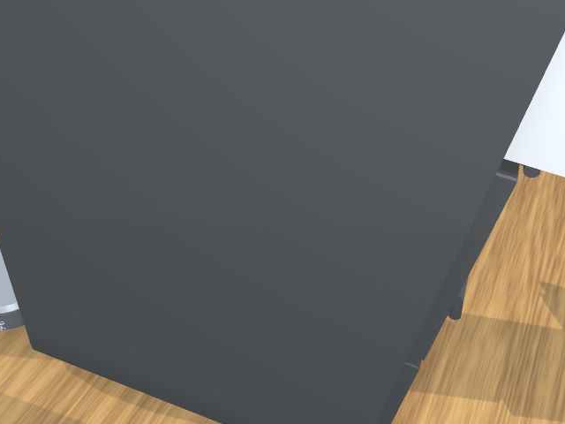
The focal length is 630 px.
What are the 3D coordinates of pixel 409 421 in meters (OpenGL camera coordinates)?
(0.112, -0.185, -0.557)

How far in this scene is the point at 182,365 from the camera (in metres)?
0.491

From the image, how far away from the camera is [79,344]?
527 millimetres

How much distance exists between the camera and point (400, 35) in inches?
9.82

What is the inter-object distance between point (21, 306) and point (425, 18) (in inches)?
16.25

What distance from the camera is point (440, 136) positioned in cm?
27.4

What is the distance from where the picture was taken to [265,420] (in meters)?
0.505

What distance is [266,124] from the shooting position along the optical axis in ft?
0.992

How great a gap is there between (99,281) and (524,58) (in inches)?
12.76

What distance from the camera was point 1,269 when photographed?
578mm

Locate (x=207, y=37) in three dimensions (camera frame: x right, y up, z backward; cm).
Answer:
(-3.3, 7.7, -28.1)

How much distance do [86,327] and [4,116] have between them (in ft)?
0.663

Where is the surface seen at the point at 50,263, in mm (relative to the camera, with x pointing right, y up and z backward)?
(-167, -37, -456)

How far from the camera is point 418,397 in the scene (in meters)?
0.574

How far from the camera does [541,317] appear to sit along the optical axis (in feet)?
2.146

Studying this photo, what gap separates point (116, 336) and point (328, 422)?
177 mm

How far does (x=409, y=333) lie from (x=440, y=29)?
192mm

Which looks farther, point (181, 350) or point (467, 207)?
point (181, 350)

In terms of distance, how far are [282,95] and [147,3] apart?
0.072 meters
